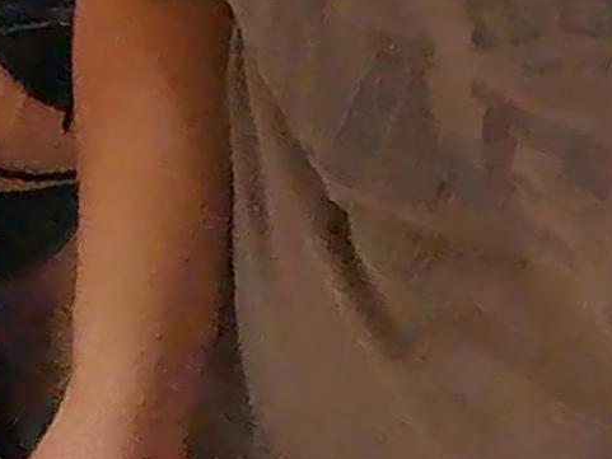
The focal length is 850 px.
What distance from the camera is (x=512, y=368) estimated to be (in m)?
0.271

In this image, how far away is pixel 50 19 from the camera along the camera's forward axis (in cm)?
53.2

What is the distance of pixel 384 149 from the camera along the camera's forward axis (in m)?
0.259

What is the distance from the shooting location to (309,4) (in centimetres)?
23.5

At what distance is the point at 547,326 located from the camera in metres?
0.255

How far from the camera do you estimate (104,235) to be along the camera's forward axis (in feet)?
1.193

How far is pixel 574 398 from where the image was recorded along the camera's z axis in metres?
0.260

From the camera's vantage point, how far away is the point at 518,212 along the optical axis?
243mm

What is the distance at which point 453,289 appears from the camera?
27.2 cm
